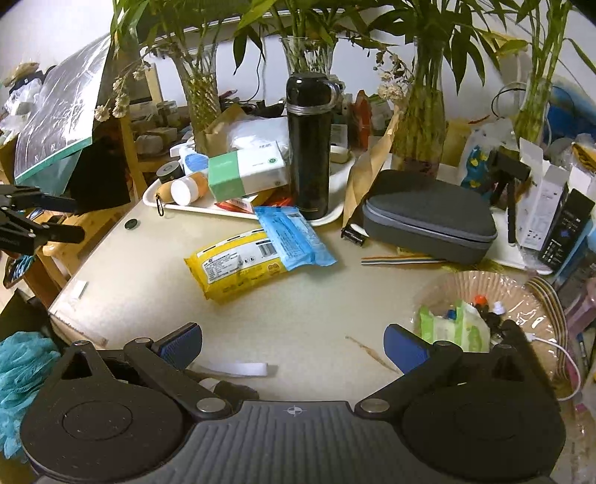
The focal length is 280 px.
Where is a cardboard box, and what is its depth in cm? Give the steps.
Position in the image: (251, 170)
Edges: (208, 182), (284, 162)
Apparent size = √((284 - 208)² + (182 - 162)²) = 79 px
Real size ≈ 12.9 cm
Distance = focal length · real size / apparent size = 280 · 12.9 / 79 = 45.7 cm
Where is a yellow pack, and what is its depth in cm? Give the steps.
Position in the image: (241, 263)
Edges: (197, 281), (274, 248)
Apparent size = √((274 - 197)² + (281 - 248)²) = 84 px
Real size ≈ 11.5 cm
Distance = focal length · real size / apparent size = 280 · 11.5 / 84 = 38.3 cm
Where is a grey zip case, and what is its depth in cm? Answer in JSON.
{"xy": [417, 212], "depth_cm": 35.7}
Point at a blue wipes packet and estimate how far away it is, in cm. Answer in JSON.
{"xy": [297, 244], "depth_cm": 38.4}
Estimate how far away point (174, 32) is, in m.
0.386
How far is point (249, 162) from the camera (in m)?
0.451
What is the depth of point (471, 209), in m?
0.358
